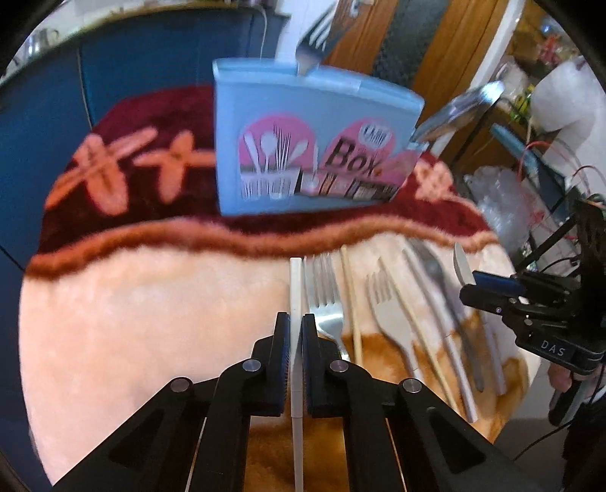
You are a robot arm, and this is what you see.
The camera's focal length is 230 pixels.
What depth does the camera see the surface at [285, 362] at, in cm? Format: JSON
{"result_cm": 8.6}
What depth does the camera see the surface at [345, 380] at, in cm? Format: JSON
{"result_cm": 7.2}
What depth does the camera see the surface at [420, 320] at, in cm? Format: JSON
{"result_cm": 16.6}
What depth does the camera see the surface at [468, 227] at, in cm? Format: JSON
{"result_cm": 25.2}
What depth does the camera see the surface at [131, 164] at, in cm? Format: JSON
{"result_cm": 18.4}
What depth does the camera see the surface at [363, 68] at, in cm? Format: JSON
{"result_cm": 95.9}
